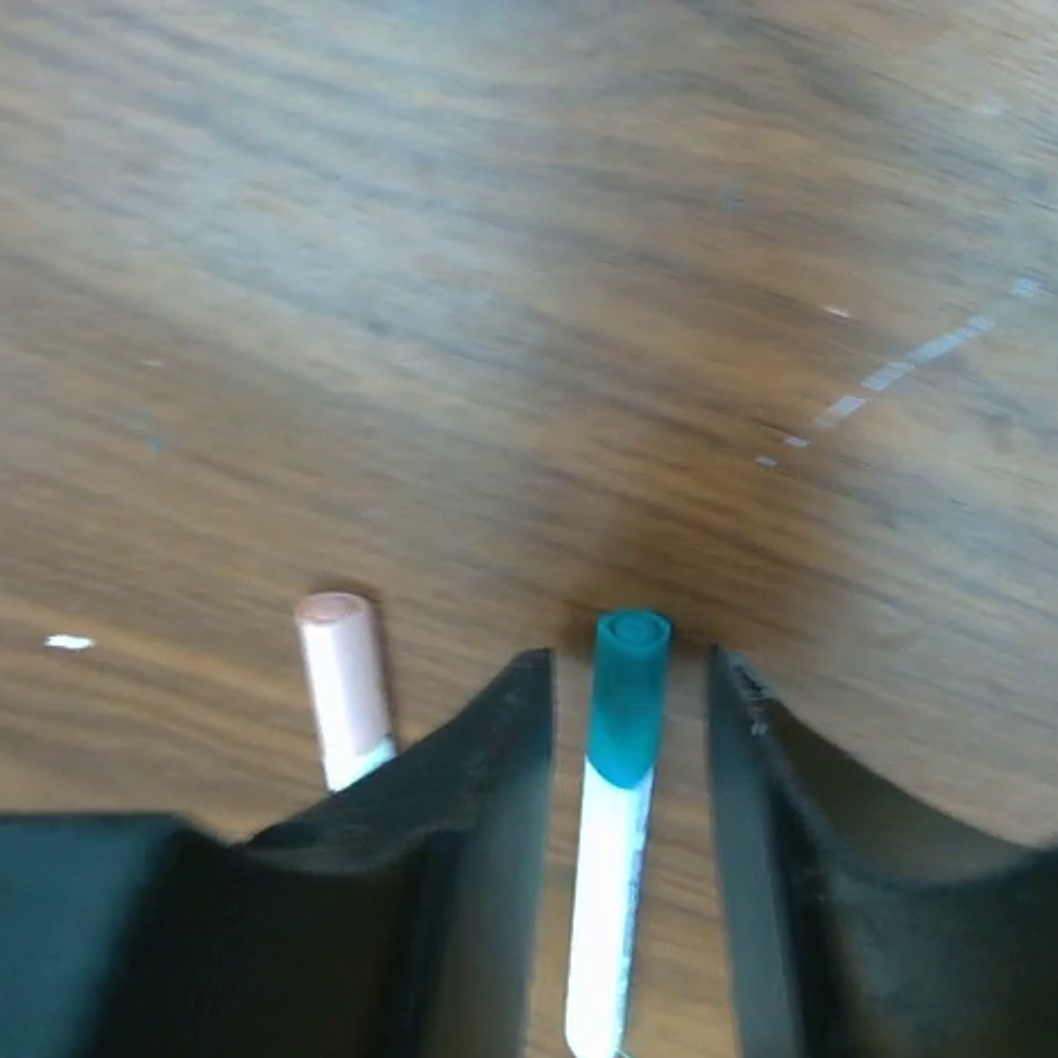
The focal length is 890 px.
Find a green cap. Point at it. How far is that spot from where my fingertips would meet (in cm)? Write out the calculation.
Where the fingertips would meet: at (625, 665), depth: about 14.9 cm
Green cap: at (633, 640), depth: about 14.8 cm
Ahead = object depth - fingertip depth = 14.8 - 14.9 = -0.1 cm
Right of the fingertips: about 0.1 cm
Down from the fingertips: about -0.4 cm
Straight-line distance = sqrt(ahead^2 + right^2 + down^2) = sqrt((-0.1)^2 + 0.1^2 + (-0.4)^2) = 0.4 cm
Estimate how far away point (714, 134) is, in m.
0.116
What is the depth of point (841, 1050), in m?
0.060
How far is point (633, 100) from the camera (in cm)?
11.6
